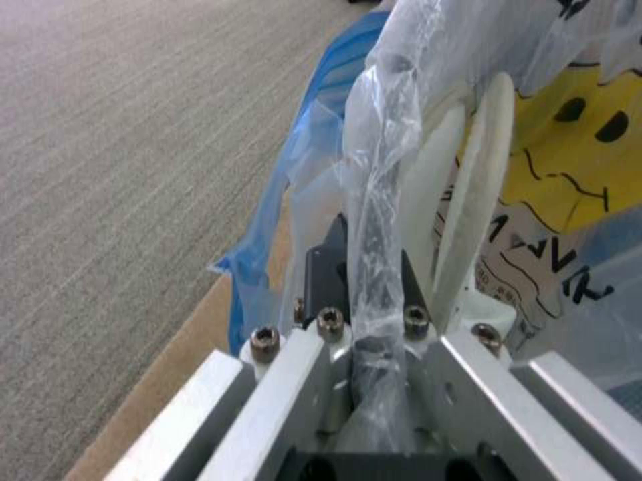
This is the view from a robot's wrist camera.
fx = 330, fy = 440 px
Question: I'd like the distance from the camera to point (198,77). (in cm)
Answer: I'd say 111.0 centimeters.

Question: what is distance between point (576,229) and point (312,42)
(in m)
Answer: Just about 1.241 meters.

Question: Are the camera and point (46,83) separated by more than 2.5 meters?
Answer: no

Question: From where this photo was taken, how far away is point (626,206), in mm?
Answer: The camera is 179 millimeters from point (626,206).

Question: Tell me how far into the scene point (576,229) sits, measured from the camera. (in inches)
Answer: Depth: 8.0 inches.

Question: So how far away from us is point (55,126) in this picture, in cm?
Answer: Maybe 91.7 centimeters.

